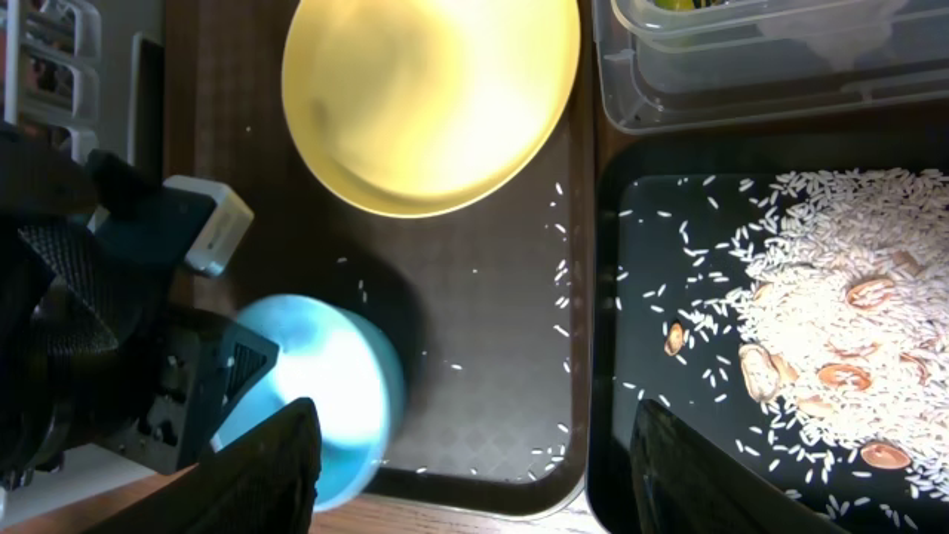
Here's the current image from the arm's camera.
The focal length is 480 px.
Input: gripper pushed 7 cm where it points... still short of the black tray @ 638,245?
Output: Yes
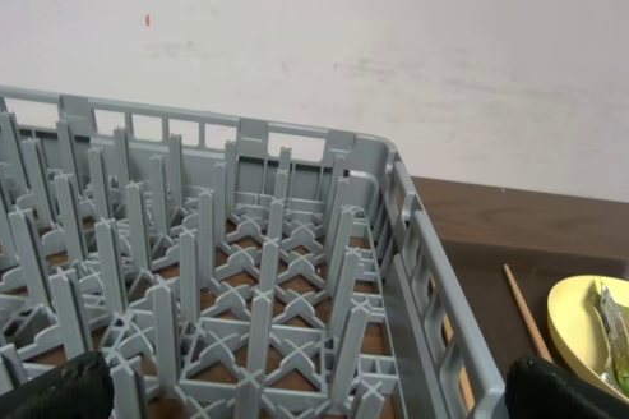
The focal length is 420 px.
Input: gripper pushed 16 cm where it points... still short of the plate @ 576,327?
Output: Yes
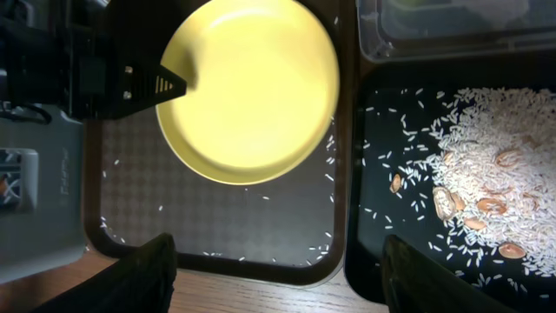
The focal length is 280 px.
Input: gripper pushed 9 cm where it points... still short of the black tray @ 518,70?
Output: Yes
